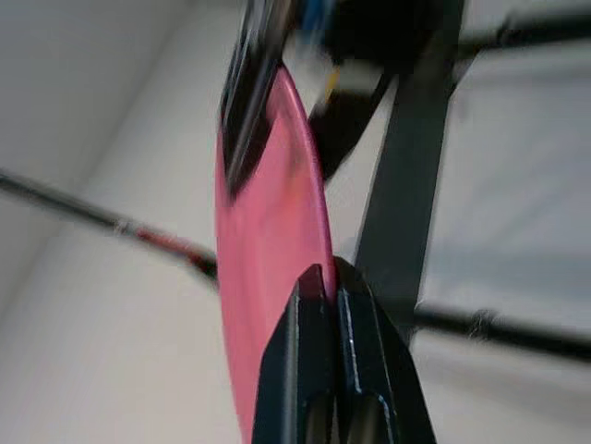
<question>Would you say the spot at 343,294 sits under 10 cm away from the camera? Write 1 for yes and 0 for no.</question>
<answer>1</answer>
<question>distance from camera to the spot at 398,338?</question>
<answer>The depth is 7.5 cm.</answer>
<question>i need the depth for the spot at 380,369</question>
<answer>Looks like 6.7 cm.</answer>
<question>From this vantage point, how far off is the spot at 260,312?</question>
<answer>Somewhere near 18.7 cm.</answer>
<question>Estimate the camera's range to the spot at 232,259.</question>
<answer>It's about 21.3 cm away.</answer>
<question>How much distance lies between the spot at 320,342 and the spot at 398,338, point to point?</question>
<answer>I'd say 1.6 cm.</answer>
